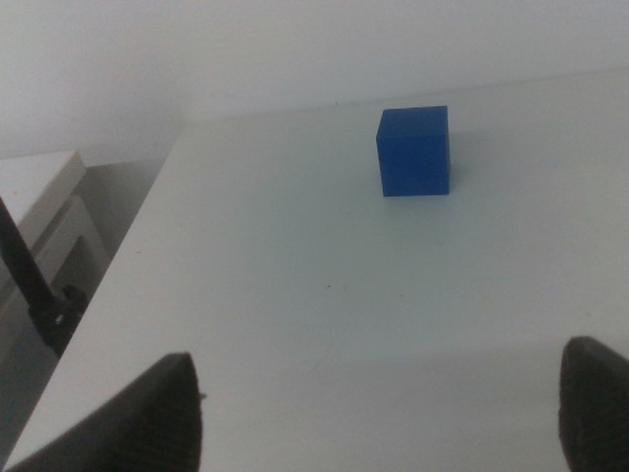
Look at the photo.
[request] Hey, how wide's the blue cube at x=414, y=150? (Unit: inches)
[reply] 1.9 in.
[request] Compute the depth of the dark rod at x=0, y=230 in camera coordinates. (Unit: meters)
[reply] 0.412 m.
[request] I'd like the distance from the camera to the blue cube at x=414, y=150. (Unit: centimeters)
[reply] 40.9 cm.
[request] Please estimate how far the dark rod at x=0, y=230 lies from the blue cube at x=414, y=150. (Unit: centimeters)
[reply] 29.1 cm.
